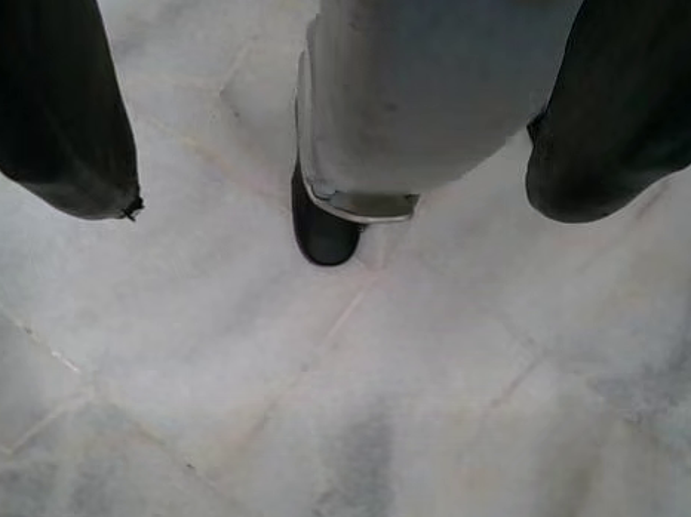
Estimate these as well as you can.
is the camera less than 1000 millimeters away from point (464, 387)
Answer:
yes
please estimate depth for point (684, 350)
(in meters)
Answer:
0.642 meters
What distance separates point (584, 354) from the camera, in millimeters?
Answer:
630 millimeters
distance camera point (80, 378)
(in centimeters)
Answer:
57.9 centimeters
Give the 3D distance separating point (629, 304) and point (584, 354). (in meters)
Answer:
0.073 meters
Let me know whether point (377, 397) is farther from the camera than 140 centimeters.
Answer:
no
